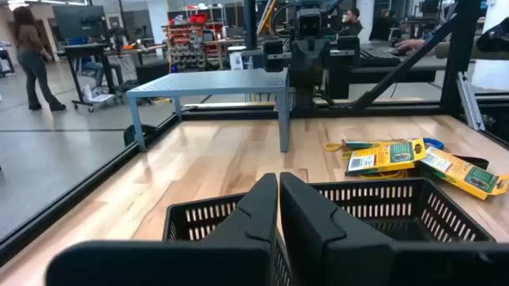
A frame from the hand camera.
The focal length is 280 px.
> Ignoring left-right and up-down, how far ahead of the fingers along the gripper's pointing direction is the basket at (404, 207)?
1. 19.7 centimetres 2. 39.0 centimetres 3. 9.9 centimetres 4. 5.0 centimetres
1
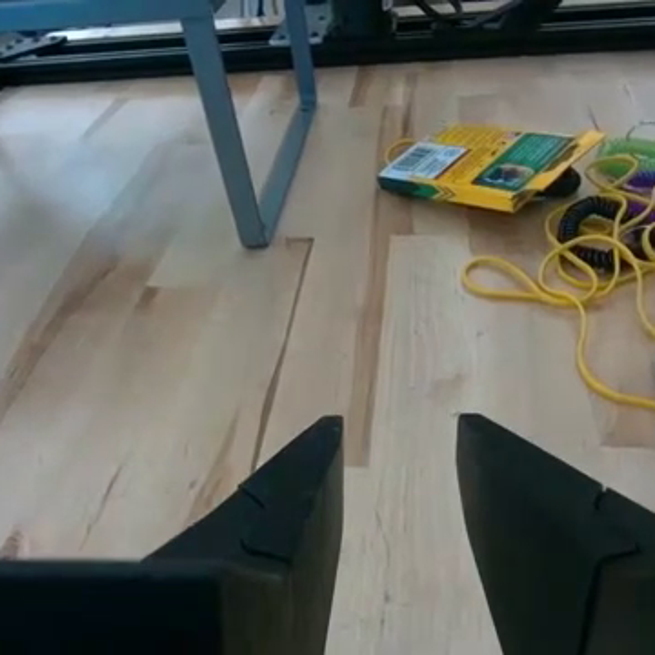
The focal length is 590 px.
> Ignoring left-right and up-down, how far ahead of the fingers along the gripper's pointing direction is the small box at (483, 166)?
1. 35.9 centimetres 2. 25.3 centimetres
2
